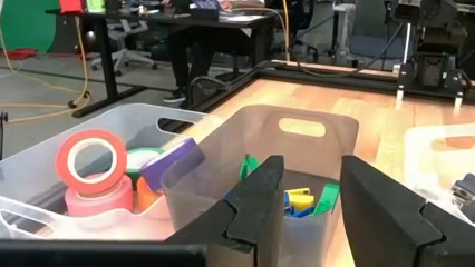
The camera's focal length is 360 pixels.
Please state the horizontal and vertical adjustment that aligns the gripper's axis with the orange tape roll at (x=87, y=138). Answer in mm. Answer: Move 201 millimetres left and 96 millimetres down.
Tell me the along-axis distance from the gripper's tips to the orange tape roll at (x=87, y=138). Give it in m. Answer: 0.230 metres more.
